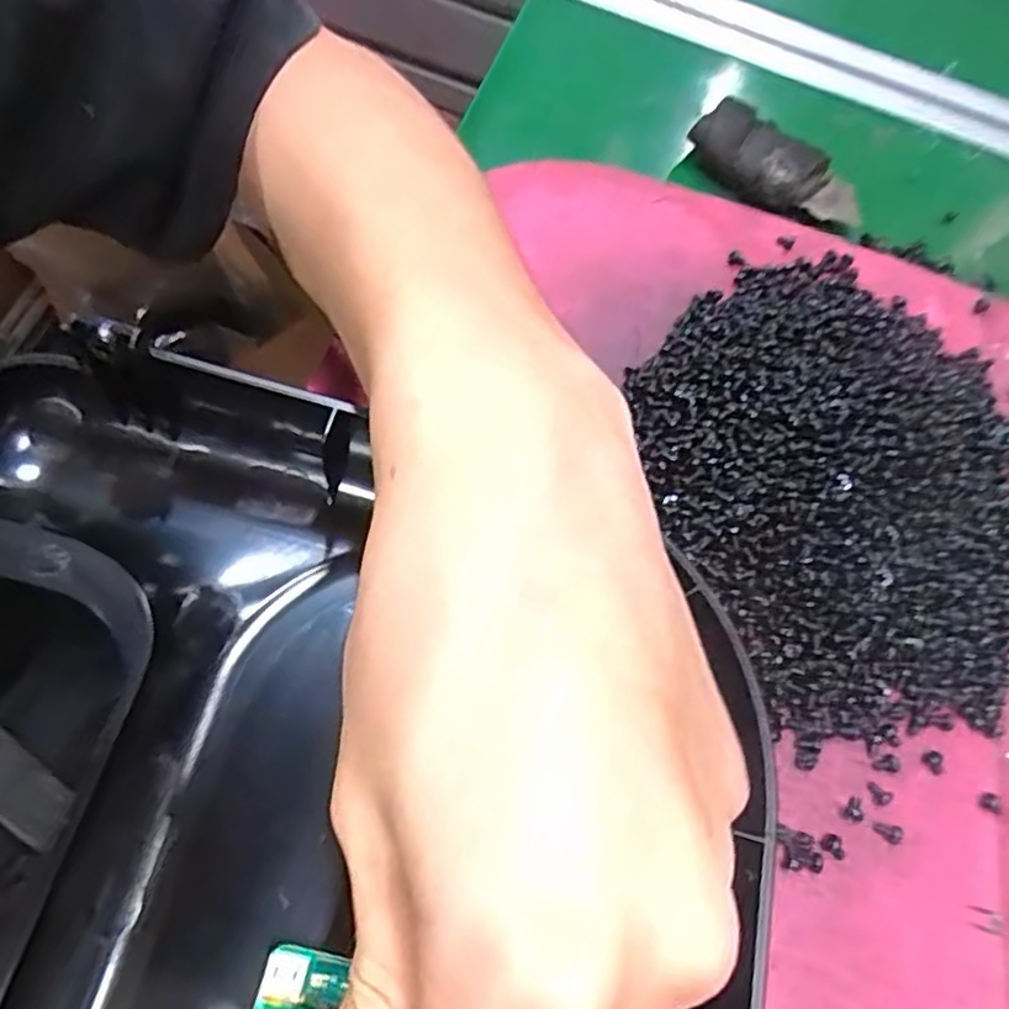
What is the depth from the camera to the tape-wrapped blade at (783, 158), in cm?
28.9
